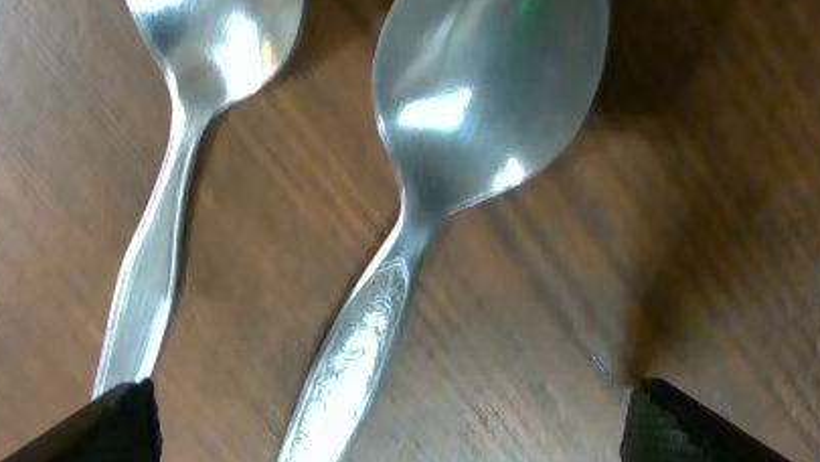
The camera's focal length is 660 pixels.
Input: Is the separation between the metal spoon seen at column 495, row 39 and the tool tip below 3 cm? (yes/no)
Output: No
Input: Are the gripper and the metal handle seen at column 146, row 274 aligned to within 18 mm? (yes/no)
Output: No
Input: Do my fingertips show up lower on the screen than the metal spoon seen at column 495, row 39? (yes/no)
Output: Yes.
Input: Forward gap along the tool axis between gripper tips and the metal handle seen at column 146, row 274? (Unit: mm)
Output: Ignoring sideways offset, the metal handle seen at column 146, row 274 is ahead of the fingertips along the approach axis by 21 mm.
